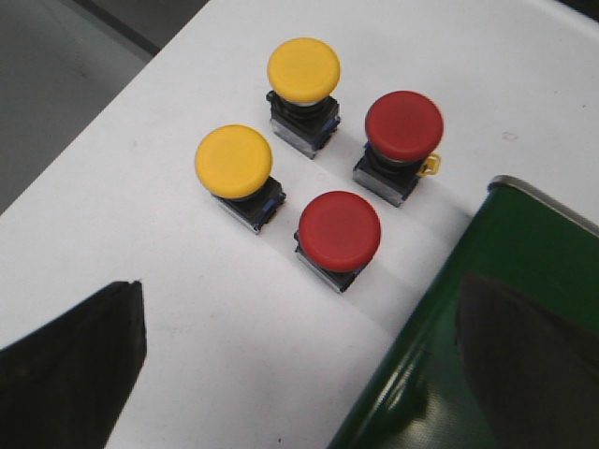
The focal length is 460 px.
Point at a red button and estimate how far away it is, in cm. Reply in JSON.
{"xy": [340, 224], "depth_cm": 21.2}
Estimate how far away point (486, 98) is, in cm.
31.2
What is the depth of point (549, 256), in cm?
20.8
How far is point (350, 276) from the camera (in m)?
0.244
